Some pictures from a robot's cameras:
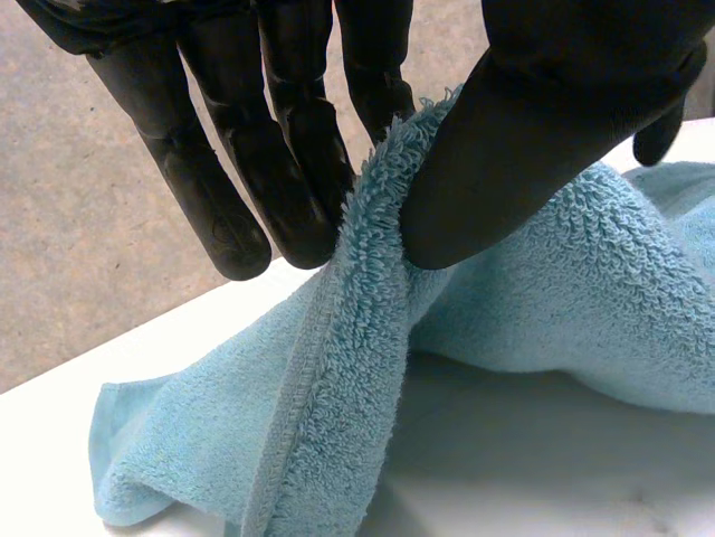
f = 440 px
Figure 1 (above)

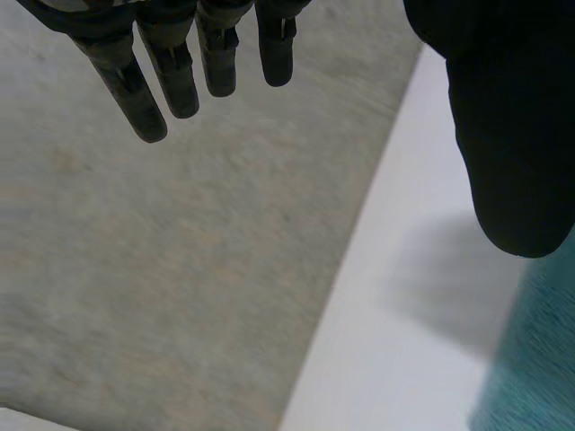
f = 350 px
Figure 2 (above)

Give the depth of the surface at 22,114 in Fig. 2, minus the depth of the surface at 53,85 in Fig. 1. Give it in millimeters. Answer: -135 mm
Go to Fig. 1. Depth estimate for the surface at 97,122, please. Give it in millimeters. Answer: 628 mm
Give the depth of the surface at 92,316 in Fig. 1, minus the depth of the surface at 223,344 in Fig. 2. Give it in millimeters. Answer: 174 mm
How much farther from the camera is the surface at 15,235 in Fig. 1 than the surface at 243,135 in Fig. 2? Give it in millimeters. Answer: 103 mm
